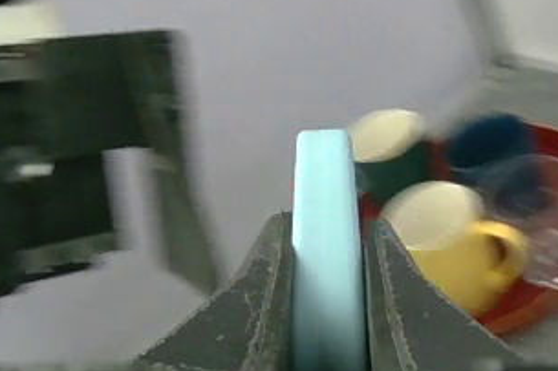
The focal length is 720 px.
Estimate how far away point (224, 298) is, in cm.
9.9
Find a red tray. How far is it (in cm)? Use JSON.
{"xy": [524, 306], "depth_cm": 62.5}
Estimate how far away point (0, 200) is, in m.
0.287
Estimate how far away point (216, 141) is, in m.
0.842
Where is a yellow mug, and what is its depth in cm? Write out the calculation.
Location: (434, 216)
Endpoints: (404, 192), (508, 287)
Span in the image = √((508 − 404)² + (287 − 192)²) = 141 px
Actual span ≈ 12.3 cm
Depth = focal length × actual span / span in the image = 720 × 12.3 / 141 = 62.8 cm
